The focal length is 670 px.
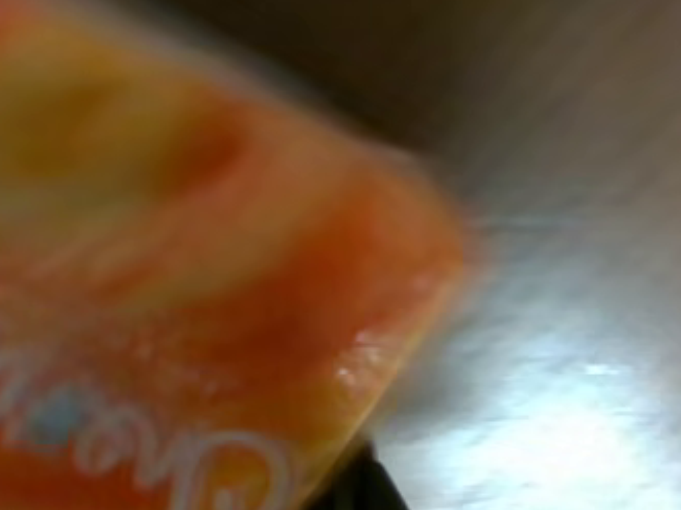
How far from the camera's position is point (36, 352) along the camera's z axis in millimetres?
84

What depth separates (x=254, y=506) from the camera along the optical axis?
9.0cm

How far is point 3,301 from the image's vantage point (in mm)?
82

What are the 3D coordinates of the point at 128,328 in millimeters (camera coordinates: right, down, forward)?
(-27, 9, 84)

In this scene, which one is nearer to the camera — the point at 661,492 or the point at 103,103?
the point at 103,103

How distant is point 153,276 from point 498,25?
0.051 m

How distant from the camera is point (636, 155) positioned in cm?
8.5

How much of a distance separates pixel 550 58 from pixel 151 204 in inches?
2.01

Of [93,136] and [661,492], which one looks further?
[661,492]

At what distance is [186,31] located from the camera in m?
0.077

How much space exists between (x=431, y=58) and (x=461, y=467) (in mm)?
57

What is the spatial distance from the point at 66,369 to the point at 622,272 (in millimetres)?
74

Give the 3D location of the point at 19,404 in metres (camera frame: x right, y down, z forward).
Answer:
(-0.042, 0.020, 0.085)

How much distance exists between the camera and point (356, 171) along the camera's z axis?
8.2 cm

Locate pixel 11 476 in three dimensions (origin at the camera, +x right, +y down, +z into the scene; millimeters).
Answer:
(-45, 30, 88)

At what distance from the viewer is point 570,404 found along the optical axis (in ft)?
0.311

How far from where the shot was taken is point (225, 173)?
3.17 inches

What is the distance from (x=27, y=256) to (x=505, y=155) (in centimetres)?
6.0

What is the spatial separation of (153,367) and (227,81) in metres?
0.037

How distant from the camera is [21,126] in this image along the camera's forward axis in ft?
0.255
